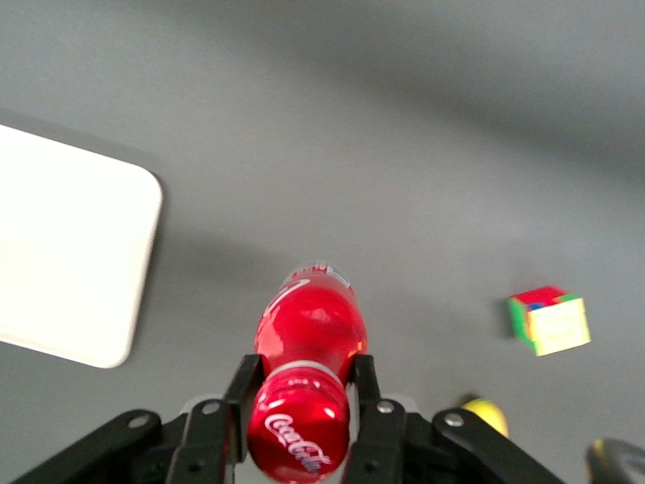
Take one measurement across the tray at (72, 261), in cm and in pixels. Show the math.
Actual size ≈ 27.0 cm
Opposite edges: (41, 351), (84, 151)
Apparent size = √((84 - 41)² + (351 - 151)²) = 205 px
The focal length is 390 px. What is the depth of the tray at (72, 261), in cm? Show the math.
Depth = focal length × actual size / apparent size = 390 × 27.0 / 205 = 51.4 cm
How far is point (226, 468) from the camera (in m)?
0.091
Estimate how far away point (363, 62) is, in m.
0.453
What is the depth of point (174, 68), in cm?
45.3
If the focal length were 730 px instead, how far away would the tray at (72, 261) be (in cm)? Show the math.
Depth = focal length × actual size / apparent size = 730 × 27.0 / 205 = 96.1 cm
